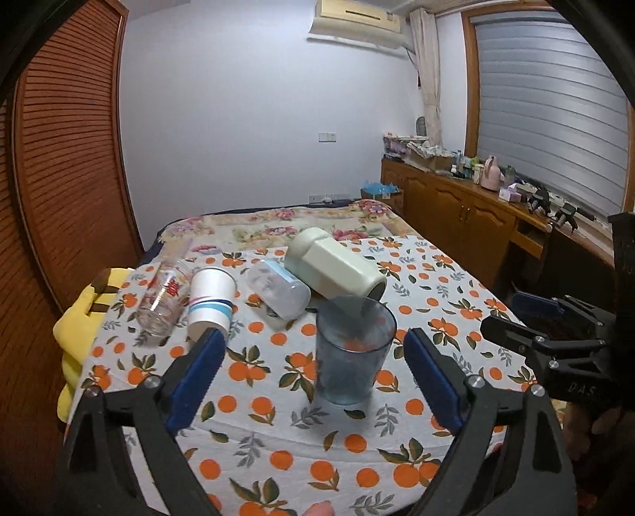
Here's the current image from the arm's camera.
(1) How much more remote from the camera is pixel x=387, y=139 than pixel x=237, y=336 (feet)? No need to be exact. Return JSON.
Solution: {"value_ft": 6}
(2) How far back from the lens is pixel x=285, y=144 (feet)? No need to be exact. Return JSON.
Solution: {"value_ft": 7}
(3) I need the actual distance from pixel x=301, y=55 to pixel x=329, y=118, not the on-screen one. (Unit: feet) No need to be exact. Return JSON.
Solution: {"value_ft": 2}
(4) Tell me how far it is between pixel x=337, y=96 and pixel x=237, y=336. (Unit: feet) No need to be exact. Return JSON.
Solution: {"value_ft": 7}
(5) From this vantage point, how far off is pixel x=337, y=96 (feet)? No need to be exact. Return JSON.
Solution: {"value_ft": 6}
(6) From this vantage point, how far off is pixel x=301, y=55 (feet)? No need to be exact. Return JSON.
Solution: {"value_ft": 5}
